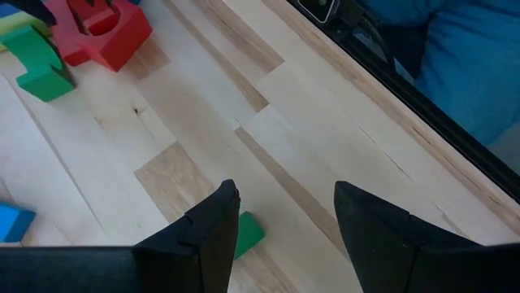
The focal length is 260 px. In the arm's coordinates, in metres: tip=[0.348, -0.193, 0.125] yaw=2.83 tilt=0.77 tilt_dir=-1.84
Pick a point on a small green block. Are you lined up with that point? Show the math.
Small green block: at (245, 234)
Spot straight below the gripper: (281, 230)
Gap right in the image ≈ -0.028 m
Gap up in the image ≈ -0.006 m
Image right, in the arm's axes = (cos(yaw), sin(yaw)) = (cos(2.83), sin(2.83)) = (-0.952, 0.307)
Image up, in the arm's axes = (-sin(yaw), cos(yaw)) = (-0.307, -0.952)
Move = gap right × image right + gap up × image up = -0.028 × (-0.952, 0.307) + (-0.006) × (-0.307, -0.952) = (0.028, -0.003) m
New position = tip + move = (0.348, -0.193) + (0.028, -0.003) = (0.376, -0.196) m
Length of the move = √(0.028² + (-0.003)²) = 0.028 m
Lined up (within 0.02 m)? 0.028 ≥ 0.02, so no
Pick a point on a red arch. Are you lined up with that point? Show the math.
Red arch: at (106, 28)
Spot straight below the gripper: (281, 230)
Gap right in the image ≈ -0.171 m
Gap up in the image ≈ 0.190 m
Image right, in the arm's axes = (cos(yaw), sin(yaw)) = (cos(2.83), sin(2.83)) = (-0.952, 0.307)
Image up, in the arm's axes = (-sin(yaw), cos(yaw)) = (-0.307, -0.952)
Move = gap right × image right + gap up × image up = -0.171 × (-0.952, 0.307) + 0.190 × (-0.307, -0.952) = (0.104, -0.233) m
New position = tip + move = (0.348, -0.193) + (0.104, -0.233) = (0.452, -0.426) m
Length of the move = √(0.104² + (-0.233)²) = 0.255 m
Lined up (within 0.02 m)? 0.255 ≥ 0.02, so no
